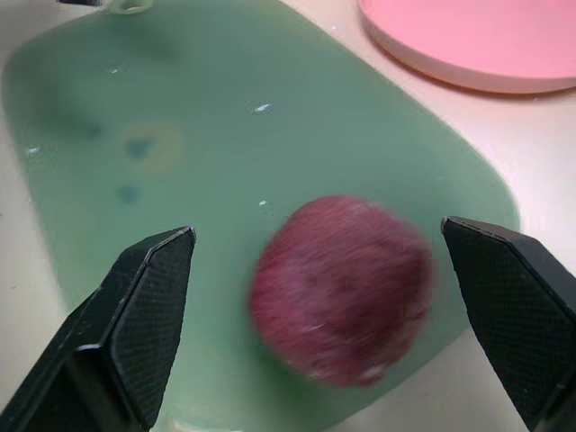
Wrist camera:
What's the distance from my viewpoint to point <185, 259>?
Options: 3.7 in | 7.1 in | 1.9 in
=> 3.7 in
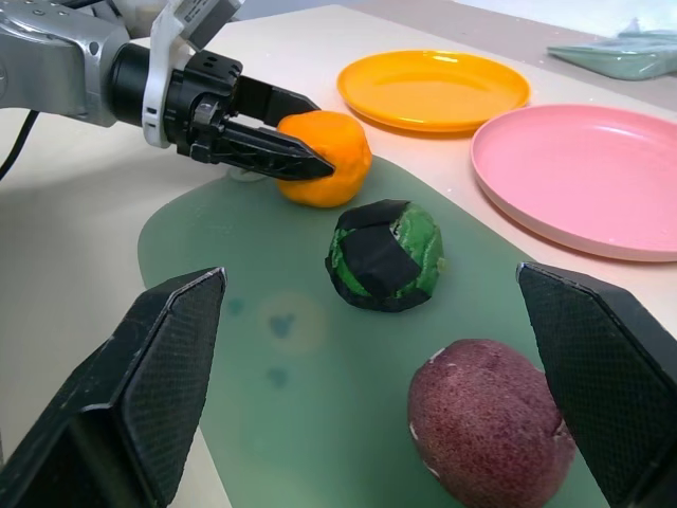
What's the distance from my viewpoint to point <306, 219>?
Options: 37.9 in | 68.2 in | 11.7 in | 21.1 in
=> 11.7 in
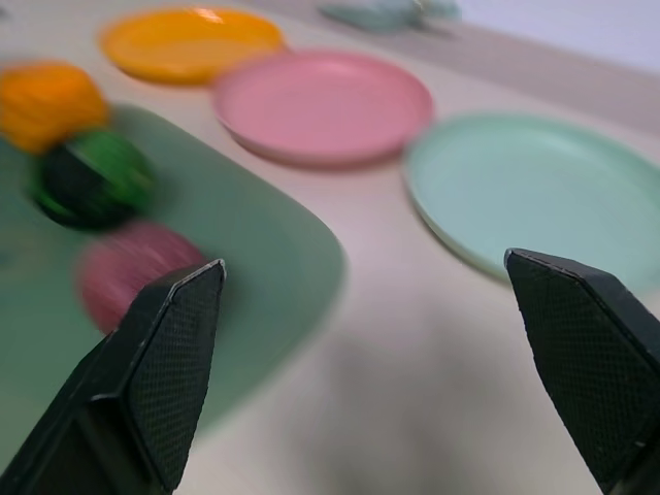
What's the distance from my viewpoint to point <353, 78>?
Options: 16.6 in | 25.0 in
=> 16.6 in
